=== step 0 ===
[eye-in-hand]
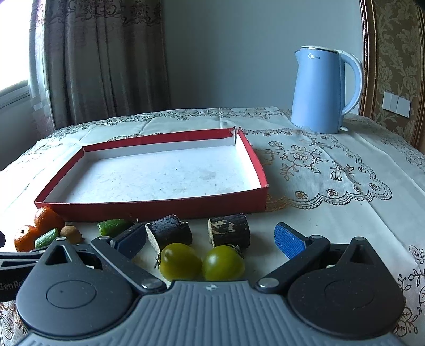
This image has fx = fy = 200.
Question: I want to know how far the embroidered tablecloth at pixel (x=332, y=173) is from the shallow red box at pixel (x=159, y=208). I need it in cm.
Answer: 27.4

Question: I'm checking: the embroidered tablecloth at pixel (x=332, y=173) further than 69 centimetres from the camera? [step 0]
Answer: No.

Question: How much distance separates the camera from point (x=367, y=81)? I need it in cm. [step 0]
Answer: 63.5

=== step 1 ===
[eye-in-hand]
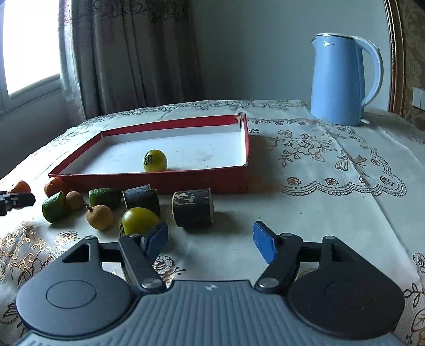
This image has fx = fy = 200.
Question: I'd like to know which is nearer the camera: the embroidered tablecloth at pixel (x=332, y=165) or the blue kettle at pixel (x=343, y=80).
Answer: embroidered tablecloth

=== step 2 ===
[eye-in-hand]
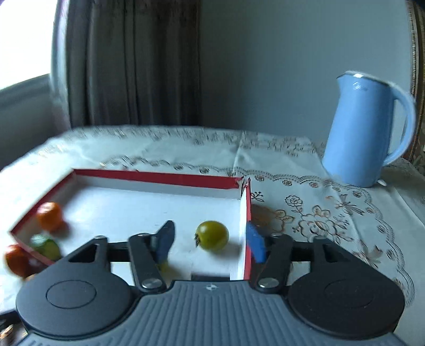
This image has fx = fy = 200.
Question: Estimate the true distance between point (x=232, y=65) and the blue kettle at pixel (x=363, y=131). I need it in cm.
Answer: 96.0

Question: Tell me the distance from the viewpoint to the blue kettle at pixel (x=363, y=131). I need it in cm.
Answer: 30.0

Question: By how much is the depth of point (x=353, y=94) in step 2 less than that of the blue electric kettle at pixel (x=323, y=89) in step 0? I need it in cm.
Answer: 11.2

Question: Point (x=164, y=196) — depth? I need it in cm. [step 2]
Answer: 30.0

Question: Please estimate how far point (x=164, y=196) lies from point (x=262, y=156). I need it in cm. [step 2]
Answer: 24.8

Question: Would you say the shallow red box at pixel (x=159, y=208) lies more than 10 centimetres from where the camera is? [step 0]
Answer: Yes.

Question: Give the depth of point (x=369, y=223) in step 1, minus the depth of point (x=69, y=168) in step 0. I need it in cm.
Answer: -14.0

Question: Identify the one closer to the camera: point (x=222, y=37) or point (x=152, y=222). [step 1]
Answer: point (x=152, y=222)

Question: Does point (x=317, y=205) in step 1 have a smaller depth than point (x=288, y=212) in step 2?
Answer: Yes.

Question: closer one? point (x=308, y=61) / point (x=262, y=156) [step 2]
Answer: point (x=262, y=156)

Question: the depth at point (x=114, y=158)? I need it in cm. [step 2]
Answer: 42.9

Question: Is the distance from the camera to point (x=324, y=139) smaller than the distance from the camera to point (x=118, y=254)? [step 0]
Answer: No.

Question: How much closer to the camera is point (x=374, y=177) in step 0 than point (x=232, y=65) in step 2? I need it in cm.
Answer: 77.1

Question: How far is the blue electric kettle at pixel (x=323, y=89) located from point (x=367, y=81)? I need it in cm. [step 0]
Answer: 55.0

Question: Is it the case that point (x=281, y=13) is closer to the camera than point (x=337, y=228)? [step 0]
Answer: No.

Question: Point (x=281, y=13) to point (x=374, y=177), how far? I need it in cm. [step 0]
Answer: 110.5

